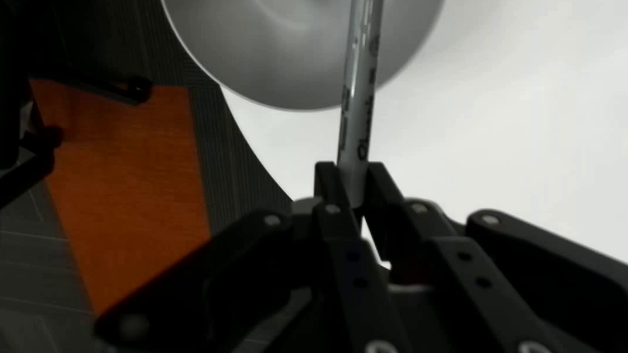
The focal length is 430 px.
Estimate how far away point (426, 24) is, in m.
0.25
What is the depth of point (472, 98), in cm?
33.3
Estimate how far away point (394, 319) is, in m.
0.08
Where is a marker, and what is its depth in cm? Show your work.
Pixel: (367, 0)
Edges: (344, 83), (374, 86)
Size in pixels = sqrt((374 - 344)^2 + (86 - 83)^2) = 30 px
Physical size: about 1.0 cm
Distance = focal length * physical size / size in pixels = 430 * 1.0 / 30 = 14.3 cm
